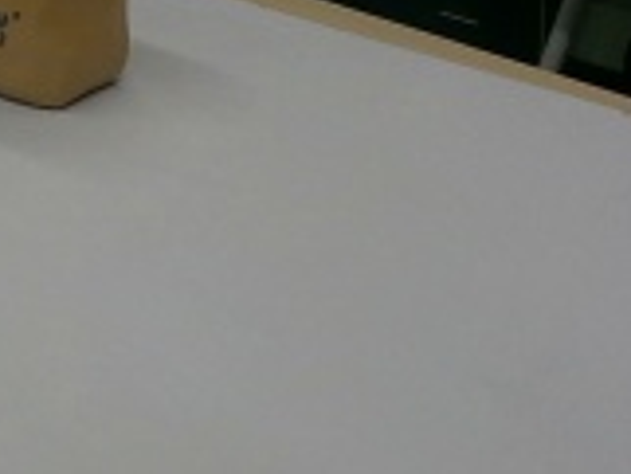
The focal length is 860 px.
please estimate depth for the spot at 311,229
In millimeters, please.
310 mm.
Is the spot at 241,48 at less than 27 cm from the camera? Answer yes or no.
No.
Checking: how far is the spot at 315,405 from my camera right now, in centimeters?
23.5 cm.
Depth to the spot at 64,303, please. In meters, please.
0.249 m.
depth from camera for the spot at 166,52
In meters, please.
0.423 m.
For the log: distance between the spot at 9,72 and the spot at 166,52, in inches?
3.9 in.
